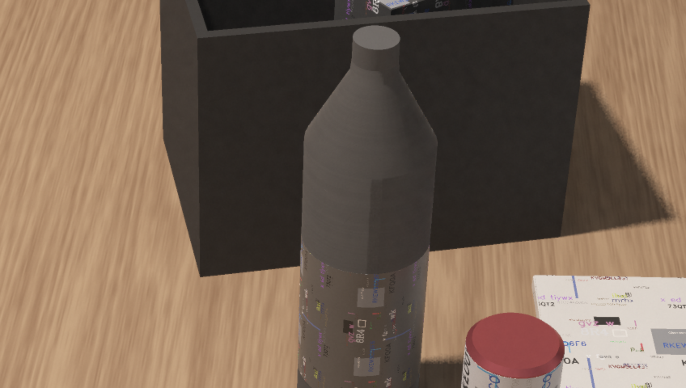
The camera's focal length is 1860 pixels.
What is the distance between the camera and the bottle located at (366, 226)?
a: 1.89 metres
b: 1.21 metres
b
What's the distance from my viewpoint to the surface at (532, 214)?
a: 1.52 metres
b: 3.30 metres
a
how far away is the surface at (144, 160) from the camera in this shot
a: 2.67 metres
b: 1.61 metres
b
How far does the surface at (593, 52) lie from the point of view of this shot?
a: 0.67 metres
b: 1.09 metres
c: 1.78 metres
c
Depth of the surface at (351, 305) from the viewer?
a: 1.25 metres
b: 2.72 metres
a
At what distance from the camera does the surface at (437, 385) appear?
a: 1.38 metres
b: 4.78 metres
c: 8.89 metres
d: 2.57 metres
a
